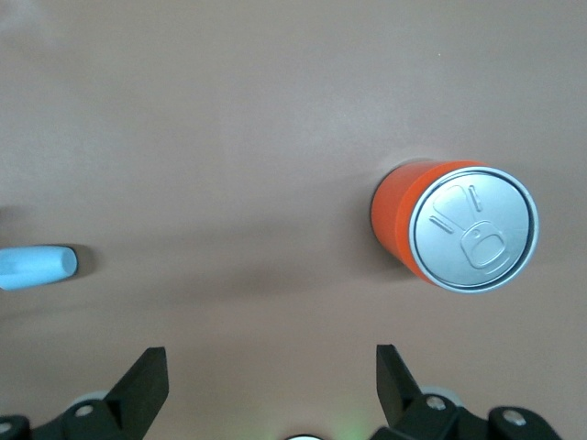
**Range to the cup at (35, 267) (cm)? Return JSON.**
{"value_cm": 61.1}

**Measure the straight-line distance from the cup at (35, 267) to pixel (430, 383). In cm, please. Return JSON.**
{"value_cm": 76.6}

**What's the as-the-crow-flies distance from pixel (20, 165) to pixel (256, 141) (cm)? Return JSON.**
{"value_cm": 44.3}

